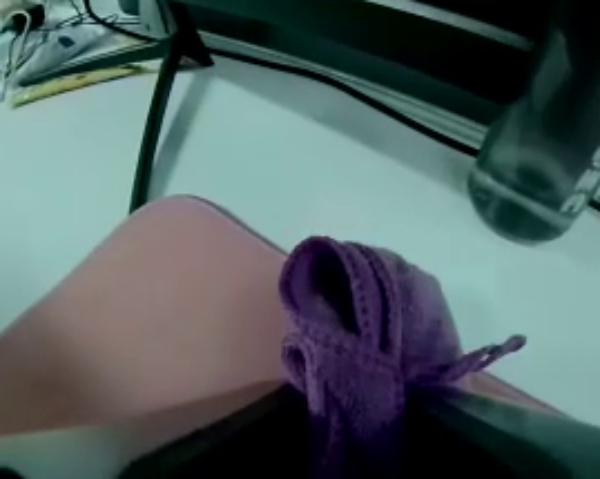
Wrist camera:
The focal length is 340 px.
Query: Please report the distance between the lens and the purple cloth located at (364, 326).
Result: 9.3 cm.
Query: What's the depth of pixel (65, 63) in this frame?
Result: 35.3 cm.
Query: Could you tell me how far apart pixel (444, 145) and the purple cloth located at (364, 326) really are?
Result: 19.3 cm.
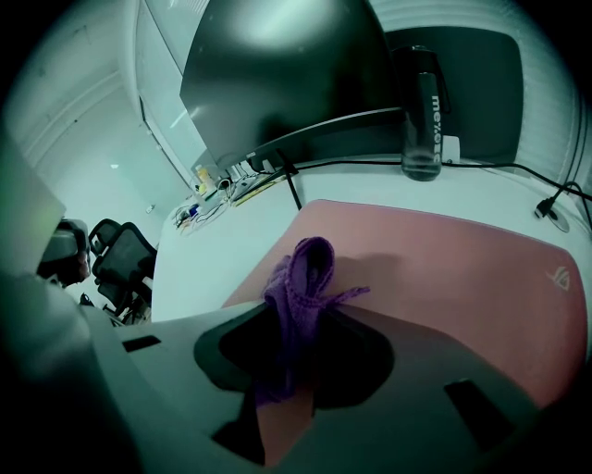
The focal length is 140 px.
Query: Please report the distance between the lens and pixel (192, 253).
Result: 32.1 cm.
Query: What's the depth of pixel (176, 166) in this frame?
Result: 173.9 cm.
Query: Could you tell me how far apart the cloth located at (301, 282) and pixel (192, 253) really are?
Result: 36.4 cm.
